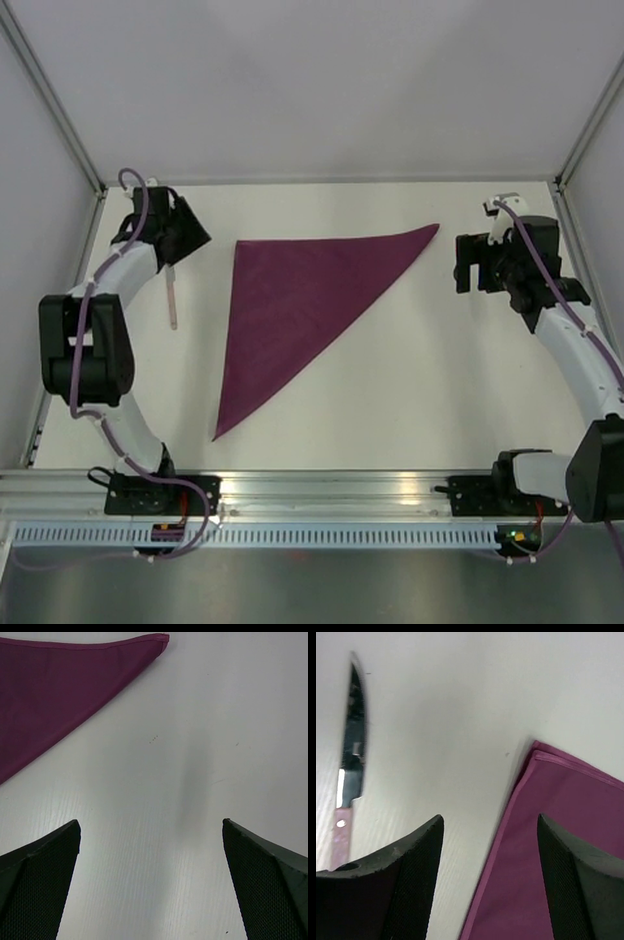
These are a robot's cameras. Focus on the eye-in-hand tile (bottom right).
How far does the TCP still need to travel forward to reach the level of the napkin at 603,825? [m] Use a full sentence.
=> The napkin at 603,825 lies ahead of the gripper tips, along the gripper axis, by 0.086 m.
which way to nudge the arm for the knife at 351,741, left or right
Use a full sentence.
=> To grasp the knife at 351,741, the jaws have to slide left.
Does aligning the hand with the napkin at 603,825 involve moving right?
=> yep
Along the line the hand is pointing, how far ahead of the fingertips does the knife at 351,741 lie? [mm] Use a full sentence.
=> The forward offset of the knife at 351,741 from the gripper's fingertips along the approach axis is 73 mm.
